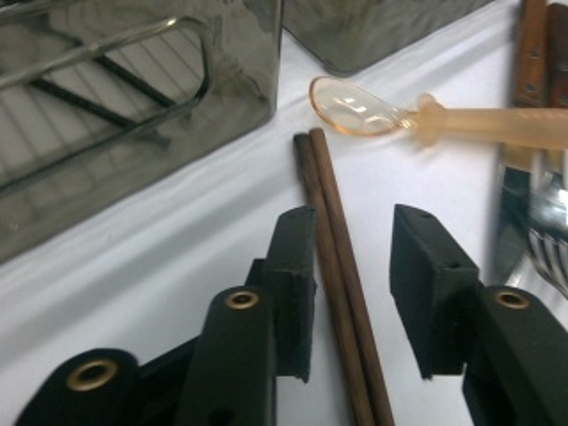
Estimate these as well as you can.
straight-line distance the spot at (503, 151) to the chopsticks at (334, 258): 9.6 centimeters
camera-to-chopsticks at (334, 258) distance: 14.1 centimeters
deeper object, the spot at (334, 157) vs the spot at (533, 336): the spot at (334, 157)
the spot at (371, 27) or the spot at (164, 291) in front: the spot at (164, 291)
